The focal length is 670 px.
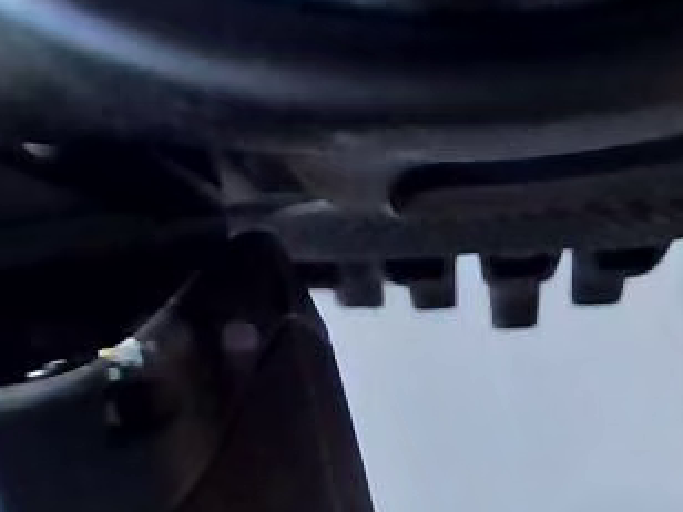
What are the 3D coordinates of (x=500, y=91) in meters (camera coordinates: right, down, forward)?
(0.011, -0.012, 0.049)

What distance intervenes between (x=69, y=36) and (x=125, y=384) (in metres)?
0.025

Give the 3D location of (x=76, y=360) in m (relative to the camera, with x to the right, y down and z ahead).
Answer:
(-0.022, 0.009, 0.056)

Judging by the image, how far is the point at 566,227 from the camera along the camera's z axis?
0.213 ft

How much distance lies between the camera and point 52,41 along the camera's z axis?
0.049 m

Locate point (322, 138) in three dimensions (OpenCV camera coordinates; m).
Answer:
(-0.001, -0.008, 0.051)

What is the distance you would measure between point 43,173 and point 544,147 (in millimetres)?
43

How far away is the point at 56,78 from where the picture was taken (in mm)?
51

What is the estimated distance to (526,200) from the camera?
0.198 feet

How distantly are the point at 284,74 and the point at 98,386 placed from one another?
1.10 inches

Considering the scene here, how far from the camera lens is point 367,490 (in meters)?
0.073

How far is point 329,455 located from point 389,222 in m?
0.024

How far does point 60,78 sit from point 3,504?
0.107ft

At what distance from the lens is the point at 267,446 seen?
0.061m

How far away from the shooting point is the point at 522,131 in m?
0.050

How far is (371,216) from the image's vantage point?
0.064 metres

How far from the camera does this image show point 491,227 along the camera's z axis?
2.59 inches
